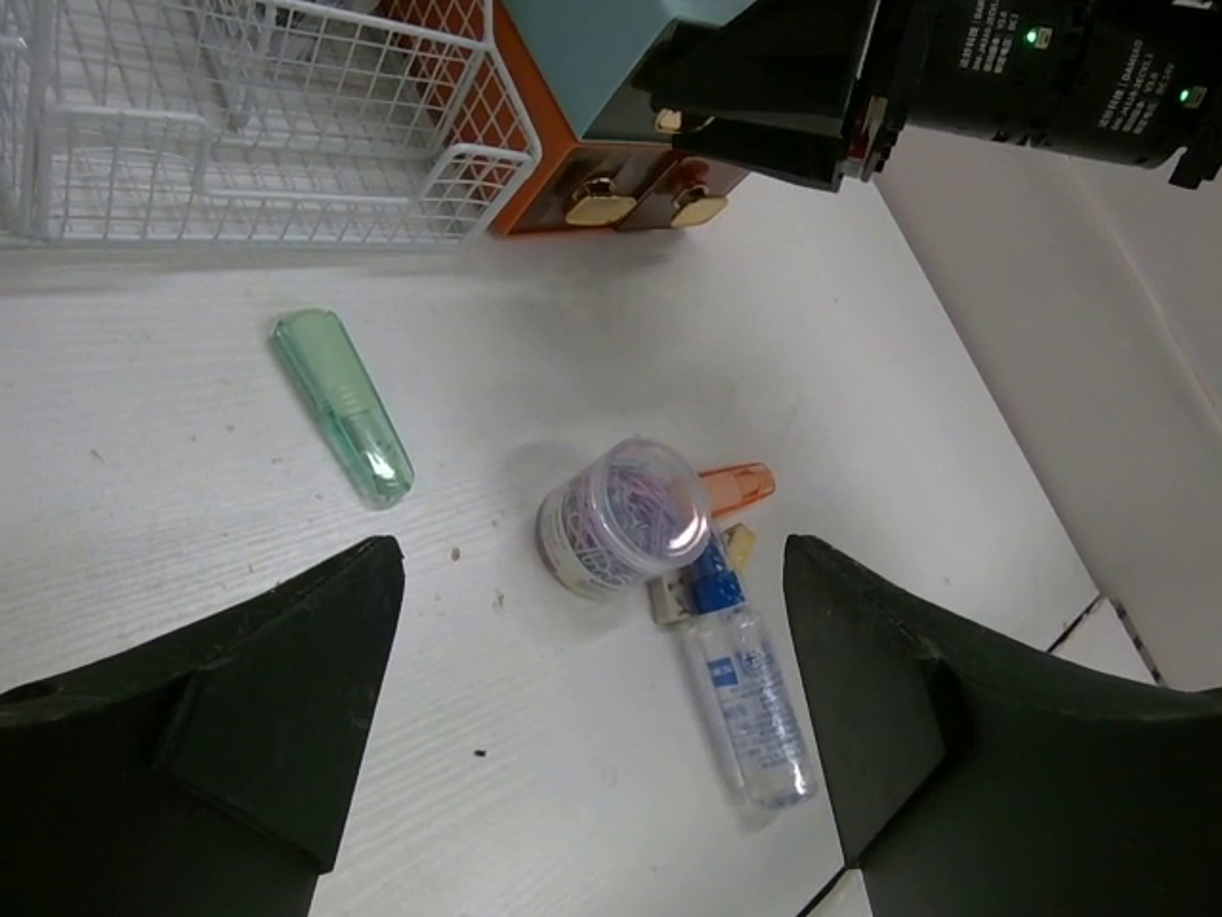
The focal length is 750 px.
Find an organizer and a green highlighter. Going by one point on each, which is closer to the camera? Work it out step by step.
Organizer: pixel (277, 123), depth ≈ 34.5 cm
Green highlighter: pixel (312, 342), depth ≈ 29.7 cm
Comparison: 29.7 < 34.5
Closer to the camera: green highlighter
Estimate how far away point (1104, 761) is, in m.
0.051
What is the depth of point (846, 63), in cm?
28.0
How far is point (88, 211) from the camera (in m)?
0.278
